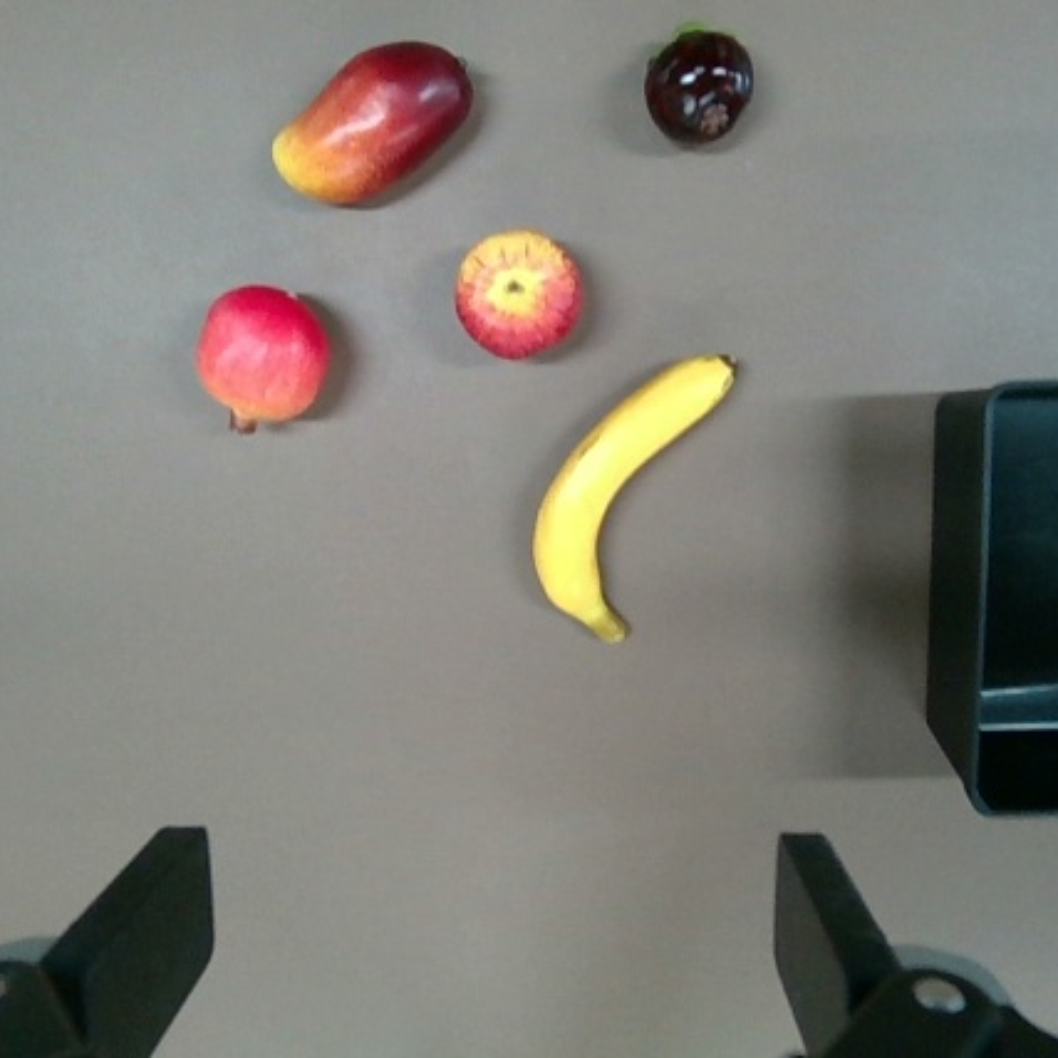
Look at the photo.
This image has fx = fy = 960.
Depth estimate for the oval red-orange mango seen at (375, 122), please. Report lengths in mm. It's 532 millimetres away.
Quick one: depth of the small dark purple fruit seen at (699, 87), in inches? I'd estimate 21 inches.
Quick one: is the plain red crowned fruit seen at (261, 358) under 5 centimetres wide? No.
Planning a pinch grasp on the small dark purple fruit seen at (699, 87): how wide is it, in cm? 6 centimetres or so.
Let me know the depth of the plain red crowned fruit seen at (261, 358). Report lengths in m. It's roughly 0.54 metres from the lens.
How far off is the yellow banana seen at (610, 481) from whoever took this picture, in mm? Close to 579 millimetres.
